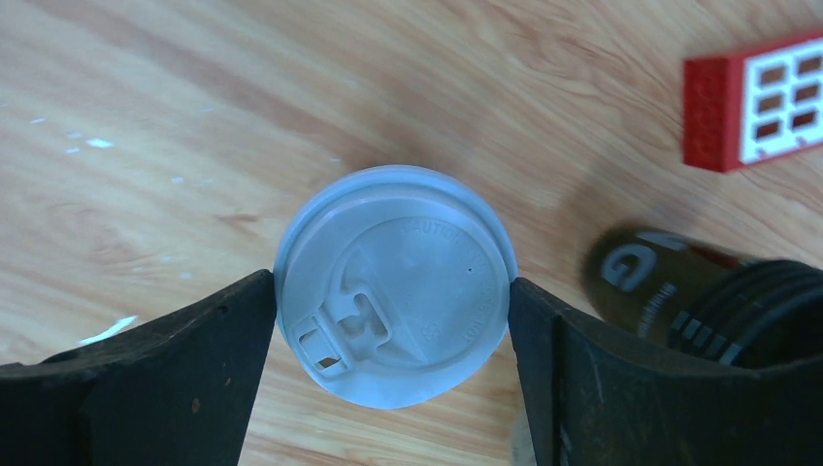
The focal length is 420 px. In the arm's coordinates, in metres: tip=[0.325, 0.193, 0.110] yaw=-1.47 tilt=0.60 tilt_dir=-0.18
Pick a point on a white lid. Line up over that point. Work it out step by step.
White lid: at (395, 266)
Going straight down, the gripper lands at: (390, 280)
Offset right in the picture ≈ 0.001 m
Offset up in the picture ≈ 0.011 m
Picture right, in the arm's axes = (cos(yaw), sin(yaw)) = (cos(-1.47), sin(-1.47)) = (0.101, -0.995)
Picture up, in the arm's axes = (-sin(yaw), cos(yaw)) = (0.995, 0.101)
Move = offset right × picture right + offset up × picture up = 0.001 × (0.101, -0.995) + 0.011 × (0.995, 0.101) = (0.011, 0.000) m
New position = tip + move = (0.325, 0.193) + (0.011, 0.000) = (0.336, 0.193) m
Length of the move = √(0.011² + 0.000²) = 0.011 m
Lined up before moving (within 0.02 m)? 0.011 < 0.02, so yes
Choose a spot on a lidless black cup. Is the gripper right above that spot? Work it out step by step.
Lidless black cup: at (718, 303)
Going straight down, the gripper lands at: (390, 280)
Offset right in the picture ≈ 0.135 m
Offset up in the picture ≈ -0.020 m
Picture right, in the arm's axes = (cos(yaw), sin(yaw)) = (cos(-1.47), sin(-1.47)) = (0.101, -0.995)
Picture up, in the arm's axes = (-sin(yaw), cos(yaw)) = (0.995, 0.101)
Move = offset right × picture right + offset up × picture up = 0.135 × (0.101, -0.995) + (-0.020) × (0.995, 0.101) = (-0.006, -0.136) m
New position = tip + move = (0.325, 0.193) + (-0.006, -0.136) = (0.319, 0.057) m
Length of the move = √((-0.006)² + (-0.136)²) = 0.136 m
Lined up (within 0.02 m)? 0.136 ≥ 0.02, so no
